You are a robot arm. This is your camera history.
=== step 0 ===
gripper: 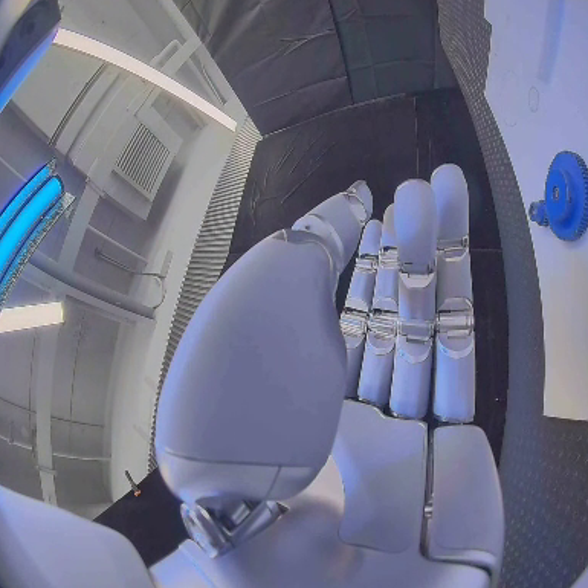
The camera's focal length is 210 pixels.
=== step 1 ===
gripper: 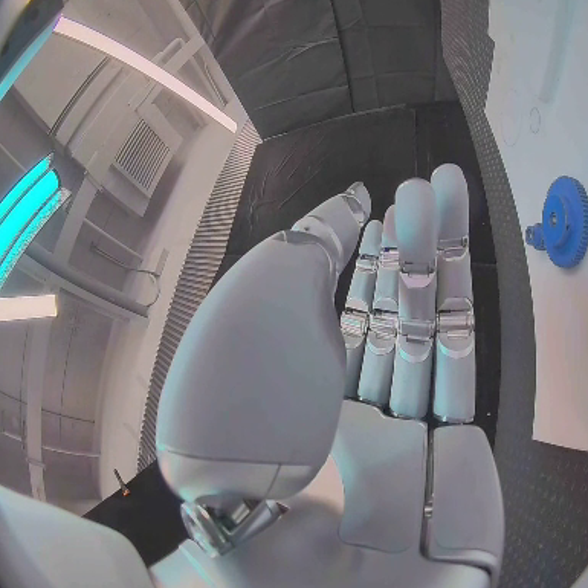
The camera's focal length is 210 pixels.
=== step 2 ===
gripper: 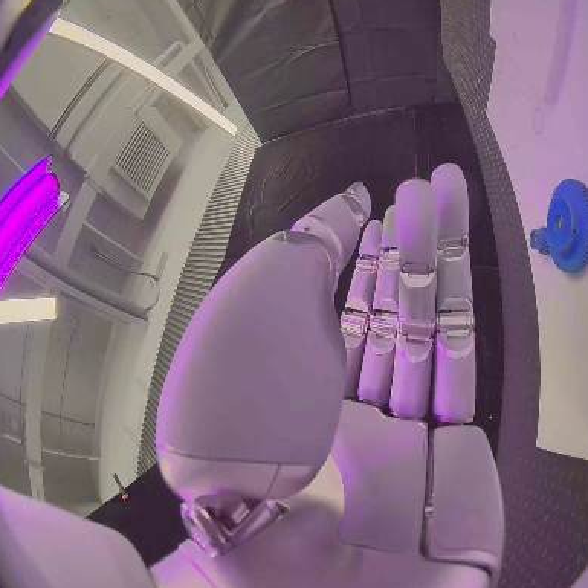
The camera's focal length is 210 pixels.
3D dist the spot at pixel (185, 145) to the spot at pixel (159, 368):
6.1 feet
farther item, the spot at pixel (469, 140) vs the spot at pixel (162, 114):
The spot at pixel (162, 114)
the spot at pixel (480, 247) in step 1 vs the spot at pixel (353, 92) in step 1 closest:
The spot at pixel (480, 247) in step 1
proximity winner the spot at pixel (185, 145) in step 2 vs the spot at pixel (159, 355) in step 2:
The spot at pixel (159, 355) in step 2
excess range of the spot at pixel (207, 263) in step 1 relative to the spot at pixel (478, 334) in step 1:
2.5 feet
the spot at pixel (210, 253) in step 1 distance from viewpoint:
4.2 feet
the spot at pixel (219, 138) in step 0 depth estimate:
5.9 feet
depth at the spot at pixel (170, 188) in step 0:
6.1 feet
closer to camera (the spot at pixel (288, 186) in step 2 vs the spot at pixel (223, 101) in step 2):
The spot at pixel (288, 186) in step 2
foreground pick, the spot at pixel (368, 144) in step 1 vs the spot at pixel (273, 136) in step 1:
The spot at pixel (368, 144) in step 1
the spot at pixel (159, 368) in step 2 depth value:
4.1 feet
